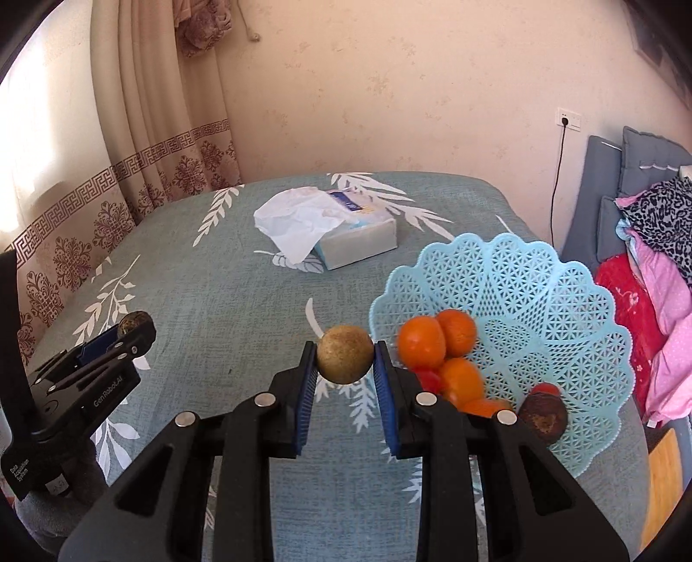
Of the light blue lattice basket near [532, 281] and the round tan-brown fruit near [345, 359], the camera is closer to the round tan-brown fruit.
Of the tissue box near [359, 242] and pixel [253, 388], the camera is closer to pixel [253, 388].
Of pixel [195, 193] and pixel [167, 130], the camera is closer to pixel [167, 130].
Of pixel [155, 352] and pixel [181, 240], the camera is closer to pixel [155, 352].
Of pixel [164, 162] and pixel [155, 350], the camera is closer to pixel [155, 350].
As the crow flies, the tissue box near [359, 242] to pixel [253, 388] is 18.7 centimeters.
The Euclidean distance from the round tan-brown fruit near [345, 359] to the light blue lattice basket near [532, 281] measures 20.8 centimeters.
